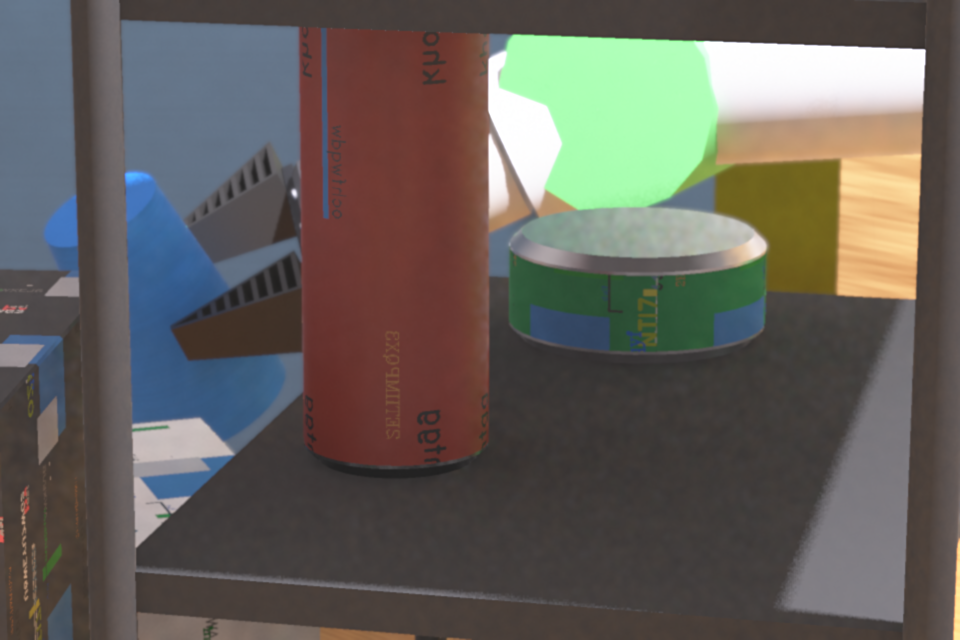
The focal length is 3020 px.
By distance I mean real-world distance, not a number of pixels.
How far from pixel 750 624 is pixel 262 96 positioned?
2.484 meters

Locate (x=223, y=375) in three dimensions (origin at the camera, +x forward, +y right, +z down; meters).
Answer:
(1.341, -0.114, 0.025)

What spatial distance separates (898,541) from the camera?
0.795m

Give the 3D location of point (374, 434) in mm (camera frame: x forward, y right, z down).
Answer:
(842, -29, 32)

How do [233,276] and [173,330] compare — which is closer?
[173,330]

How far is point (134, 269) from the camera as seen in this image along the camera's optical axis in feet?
4.305

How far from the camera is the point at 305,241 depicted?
2.774 feet

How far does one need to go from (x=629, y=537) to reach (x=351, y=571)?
7.8 centimetres

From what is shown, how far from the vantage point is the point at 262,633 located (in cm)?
103.8

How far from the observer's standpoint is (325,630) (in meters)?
1.202

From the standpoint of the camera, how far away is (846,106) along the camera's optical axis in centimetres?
123.8

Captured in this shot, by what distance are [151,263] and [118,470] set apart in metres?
0.560

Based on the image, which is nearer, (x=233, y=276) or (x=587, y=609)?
(x=587, y=609)

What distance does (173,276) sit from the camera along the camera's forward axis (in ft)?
4.335

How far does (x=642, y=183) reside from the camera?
1.294m

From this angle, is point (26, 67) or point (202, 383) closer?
point (202, 383)

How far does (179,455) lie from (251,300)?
18.9 cm

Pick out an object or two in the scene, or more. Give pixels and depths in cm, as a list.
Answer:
- can (394, 249): 82.8 cm
